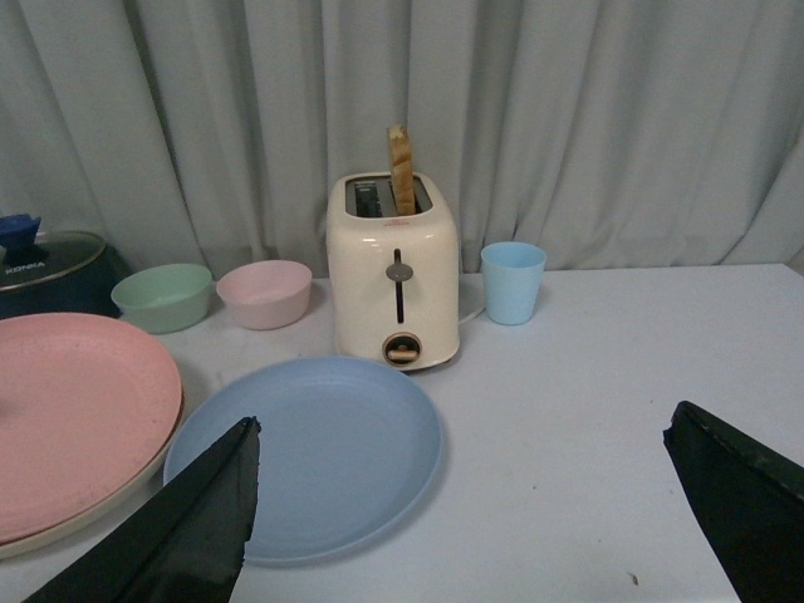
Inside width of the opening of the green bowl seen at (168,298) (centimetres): 10.5 cm
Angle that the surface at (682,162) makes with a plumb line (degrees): 2°
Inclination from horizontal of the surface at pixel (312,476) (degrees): 0°
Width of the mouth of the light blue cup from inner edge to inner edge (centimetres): 7.7 cm
